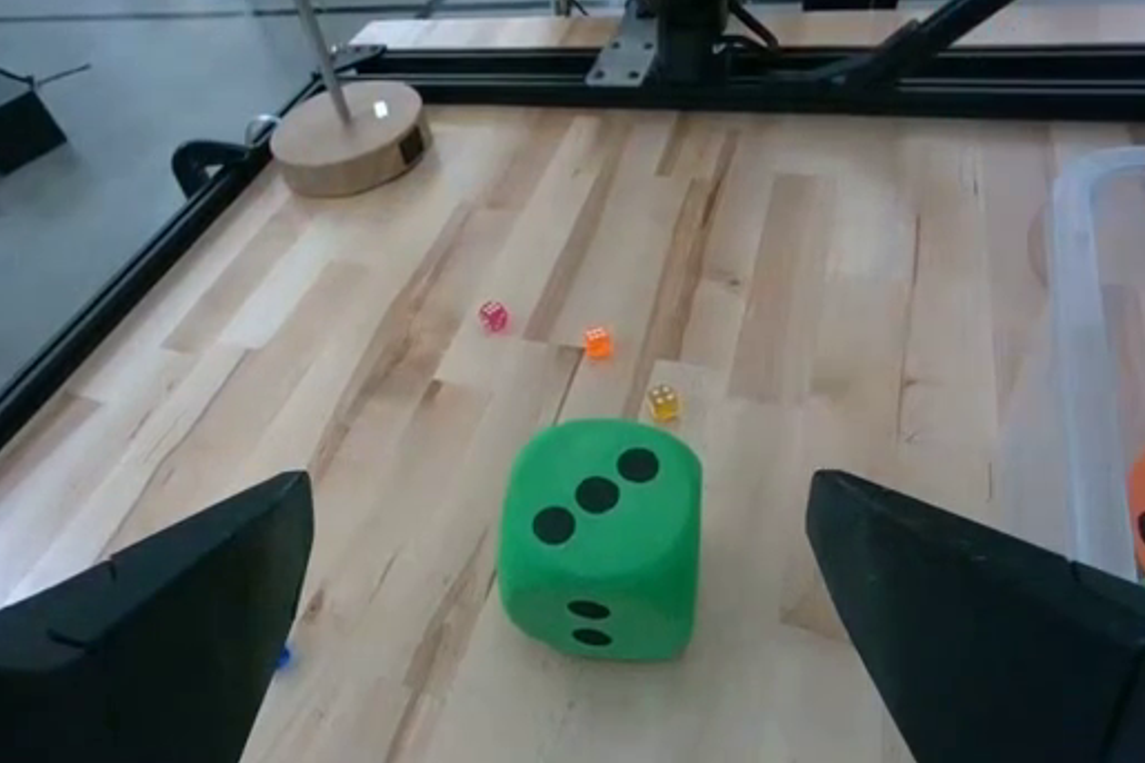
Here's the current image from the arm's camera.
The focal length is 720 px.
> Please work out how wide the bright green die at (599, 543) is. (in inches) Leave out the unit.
3
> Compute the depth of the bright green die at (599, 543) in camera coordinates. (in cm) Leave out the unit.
27
